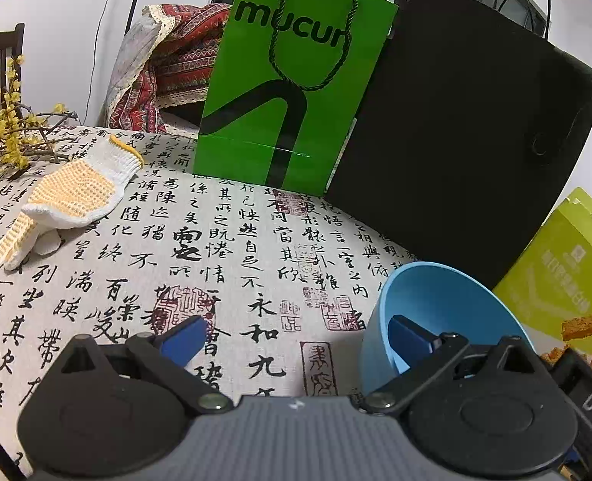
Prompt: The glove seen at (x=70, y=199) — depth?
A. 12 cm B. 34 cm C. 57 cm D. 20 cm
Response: D

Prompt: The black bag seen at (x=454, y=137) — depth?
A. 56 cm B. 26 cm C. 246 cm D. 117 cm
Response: B

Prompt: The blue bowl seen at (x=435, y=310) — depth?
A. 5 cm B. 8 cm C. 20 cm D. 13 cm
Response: C

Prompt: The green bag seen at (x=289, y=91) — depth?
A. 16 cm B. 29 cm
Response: B

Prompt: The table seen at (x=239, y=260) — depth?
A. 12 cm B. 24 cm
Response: B

